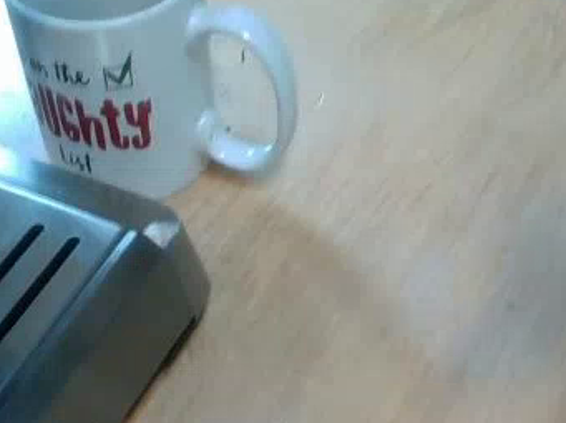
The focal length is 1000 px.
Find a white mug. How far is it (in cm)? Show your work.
Position in the image: (155, 121)
Endpoints: (28, 83), (264, 22)
Span in the image = sqrt((264 - 28)^2 + (83 - 22)^2) = 244 px
Real span ≈ 10.1 cm
Depth = focal length * real span / span in the image = 1000 * 10.1 / 244 = 41.4 cm
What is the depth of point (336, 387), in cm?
38.3
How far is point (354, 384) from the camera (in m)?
0.383
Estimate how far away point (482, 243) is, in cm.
42.2
